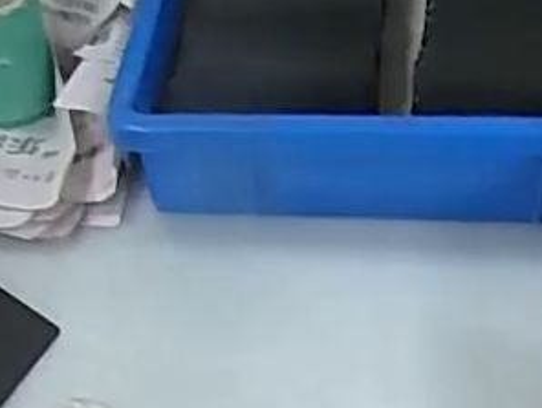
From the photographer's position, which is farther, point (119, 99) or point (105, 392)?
point (119, 99)

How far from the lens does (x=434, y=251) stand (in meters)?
0.44

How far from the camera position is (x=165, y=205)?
1.541ft

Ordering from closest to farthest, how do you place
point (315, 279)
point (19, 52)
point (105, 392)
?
1. point (105, 392)
2. point (315, 279)
3. point (19, 52)

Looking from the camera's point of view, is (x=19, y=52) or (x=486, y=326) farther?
(x=19, y=52)

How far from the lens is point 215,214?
1.518 ft

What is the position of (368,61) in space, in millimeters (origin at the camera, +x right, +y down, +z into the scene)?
(43, -63, 463)

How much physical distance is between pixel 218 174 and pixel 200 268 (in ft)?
0.14

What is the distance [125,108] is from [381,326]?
5.57 inches

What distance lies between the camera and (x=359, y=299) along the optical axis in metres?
0.43

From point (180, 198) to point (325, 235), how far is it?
67 millimetres

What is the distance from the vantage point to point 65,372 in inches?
15.74

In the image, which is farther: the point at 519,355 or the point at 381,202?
the point at 381,202

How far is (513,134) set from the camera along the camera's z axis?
43.0 cm

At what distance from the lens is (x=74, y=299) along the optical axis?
1.404 ft

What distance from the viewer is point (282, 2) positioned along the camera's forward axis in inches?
20.40

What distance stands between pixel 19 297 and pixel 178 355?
73mm

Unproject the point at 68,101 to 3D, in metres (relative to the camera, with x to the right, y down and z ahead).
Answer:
(-0.094, -0.048, 0.476)

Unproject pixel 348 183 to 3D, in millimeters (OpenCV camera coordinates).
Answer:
(33, -9, 446)

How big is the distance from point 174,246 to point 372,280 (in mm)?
88

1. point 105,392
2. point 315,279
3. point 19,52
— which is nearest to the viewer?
point 105,392

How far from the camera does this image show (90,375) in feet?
1.31
